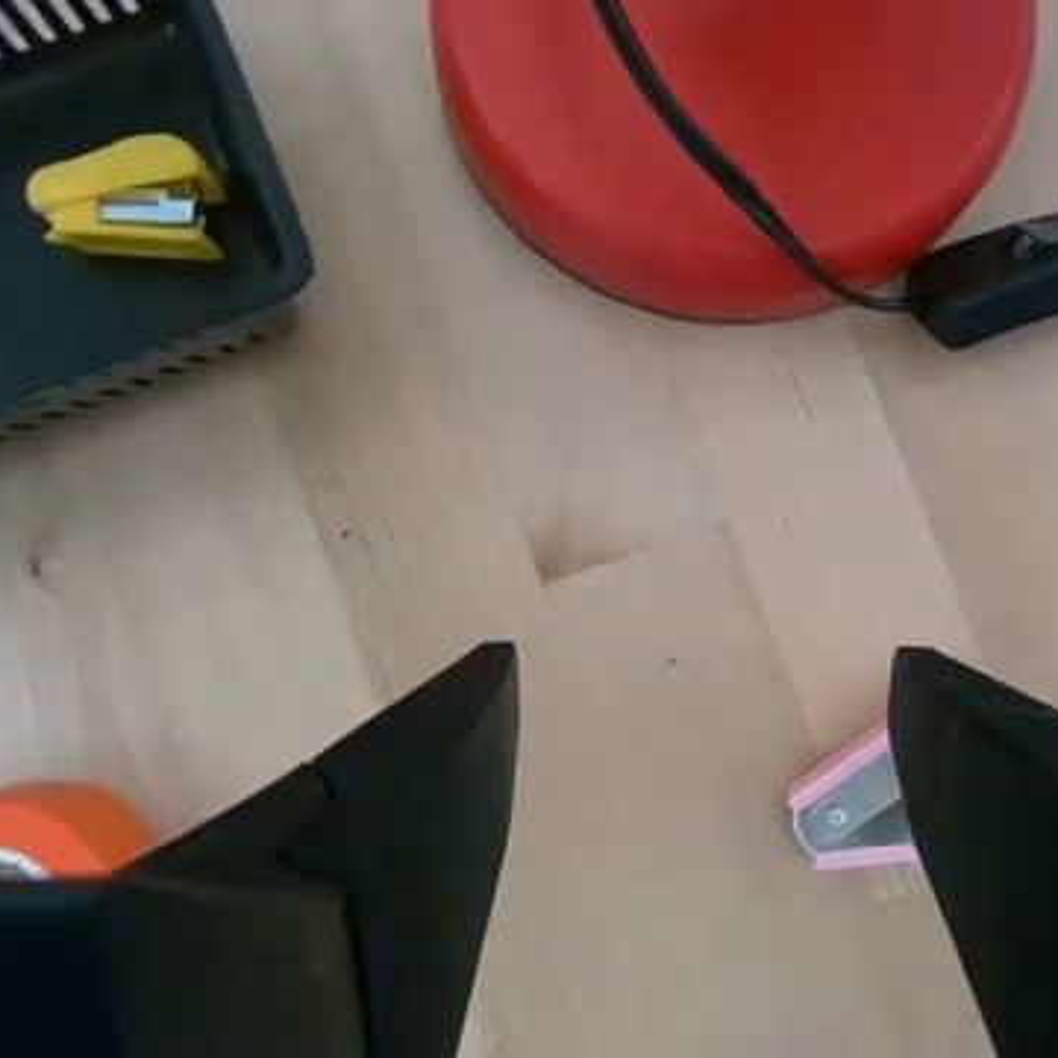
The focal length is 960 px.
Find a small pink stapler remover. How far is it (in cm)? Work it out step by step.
Location: (847, 800)
Endpoints: (834, 755), (860, 867)
Size in the image = √((860 − 834)² + (867 − 755)²) = 115 px
Actual size ≈ 2.8 cm
Distance = focal length × actual size ÷ size in the image = 960 × 2.8 ÷ 115 = 23.4 cm
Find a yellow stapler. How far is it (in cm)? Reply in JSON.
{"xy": [130, 201], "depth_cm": 21.7}
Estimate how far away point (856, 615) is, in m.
0.23
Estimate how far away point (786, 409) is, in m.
0.24
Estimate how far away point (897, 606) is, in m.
0.23
